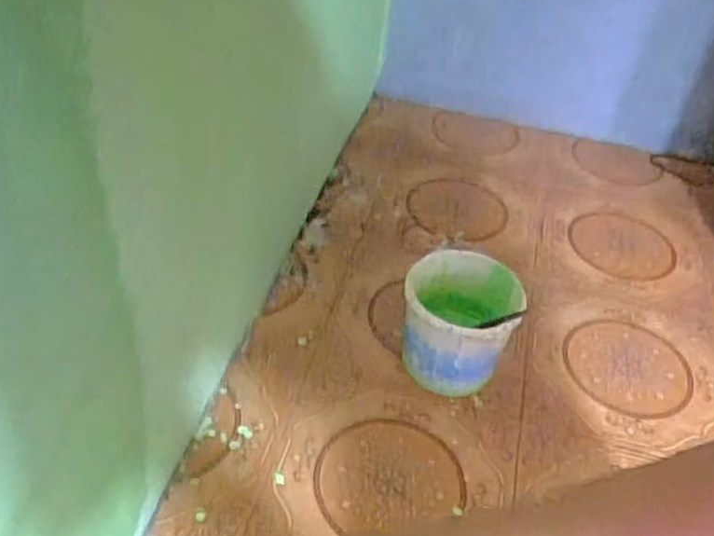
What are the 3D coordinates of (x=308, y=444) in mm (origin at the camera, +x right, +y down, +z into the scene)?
(-83, 306, 1280)

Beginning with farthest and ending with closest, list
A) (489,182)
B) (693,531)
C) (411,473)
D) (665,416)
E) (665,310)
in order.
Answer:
(489,182) > (665,310) > (665,416) > (411,473) > (693,531)

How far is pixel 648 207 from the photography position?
1895 millimetres

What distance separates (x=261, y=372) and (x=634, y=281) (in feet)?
2.84

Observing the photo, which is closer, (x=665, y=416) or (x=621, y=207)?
(x=665, y=416)

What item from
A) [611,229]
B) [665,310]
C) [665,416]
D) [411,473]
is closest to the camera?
[411,473]

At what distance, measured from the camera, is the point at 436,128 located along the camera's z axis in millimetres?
2227

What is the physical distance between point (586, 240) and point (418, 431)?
73.8 cm

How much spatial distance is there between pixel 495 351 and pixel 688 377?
18.67 inches

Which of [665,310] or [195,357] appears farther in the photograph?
[665,310]

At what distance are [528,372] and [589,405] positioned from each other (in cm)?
13.3

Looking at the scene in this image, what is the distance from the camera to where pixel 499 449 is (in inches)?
51.91

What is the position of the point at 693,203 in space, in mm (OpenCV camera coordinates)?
(878, -168, 1945)

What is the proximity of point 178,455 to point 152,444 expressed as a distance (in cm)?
6.5

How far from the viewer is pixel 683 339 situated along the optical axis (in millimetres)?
1555

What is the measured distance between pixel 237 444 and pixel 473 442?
0.42 m

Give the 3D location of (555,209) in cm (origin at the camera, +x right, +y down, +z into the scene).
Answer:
(50.3, -14.9, 188.0)

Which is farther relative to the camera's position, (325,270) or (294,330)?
(325,270)

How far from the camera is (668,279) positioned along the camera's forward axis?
168.9 centimetres

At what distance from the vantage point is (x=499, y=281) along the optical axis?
140.2 cm

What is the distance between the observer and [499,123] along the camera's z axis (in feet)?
7.26

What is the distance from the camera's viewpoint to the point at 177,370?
1.27 meters

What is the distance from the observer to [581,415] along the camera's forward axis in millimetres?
1412
